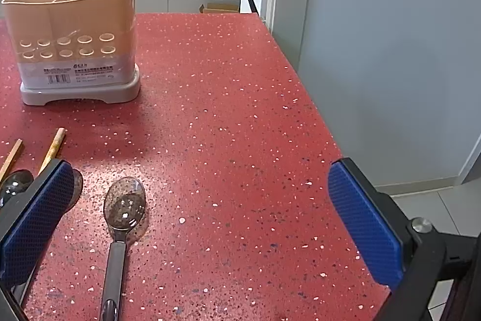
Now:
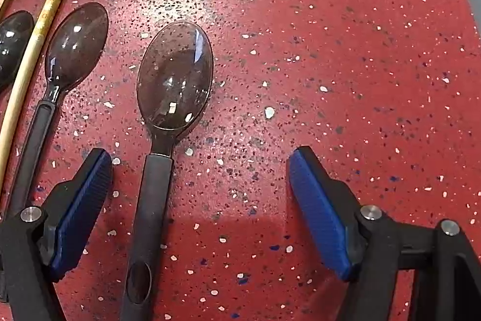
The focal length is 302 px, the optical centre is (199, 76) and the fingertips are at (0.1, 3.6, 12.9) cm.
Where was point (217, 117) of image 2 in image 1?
[150, 225]
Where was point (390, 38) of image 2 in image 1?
[261, 171]
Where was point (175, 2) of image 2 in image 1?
[122, 169]
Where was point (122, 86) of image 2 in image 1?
[94, 212]
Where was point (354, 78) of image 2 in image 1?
[235, 197]
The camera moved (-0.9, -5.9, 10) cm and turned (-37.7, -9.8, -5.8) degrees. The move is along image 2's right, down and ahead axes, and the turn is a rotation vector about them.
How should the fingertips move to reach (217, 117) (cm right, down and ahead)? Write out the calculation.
Same point in image 1: (150, 225)
Lens distortion: too large to triangulate
Depth by eye ≈ 13.3 cm
Right of the camera = (x - centre x) × depth / focal length = (217 - 199) × 13.3 / 302 = 0.8 cm
Down from the camera = (y - centre y) × depth / focal length = (117 - 76) × 13.3 / 302 = 1.8 cm
Offset = (right, down, depth) - fingertips = (0.8, 1.8, 13.3) - (0.1, 3.6, 12.9) = (0.7, -1.8, 0.4) cm
If I closed now, would that point be between the fingertips? maybe
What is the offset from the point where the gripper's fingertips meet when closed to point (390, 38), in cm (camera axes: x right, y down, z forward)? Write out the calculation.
Same point in image 1: (261, 171)
Lens distortion: too large to triangulate
Depth by eye ≈ 14.9 cm
Right of the camera ≈ 11.0 cm
Down from the camera ≈ -2.2 cm
Offset = (right, down, depth) - fingertips = (11.0, -2.2, 14.9) - (0.1, 3.6, 12.9) = (10.9, -5.8, 2.0) cm
If I closed now, would that point be between the fingertips? no
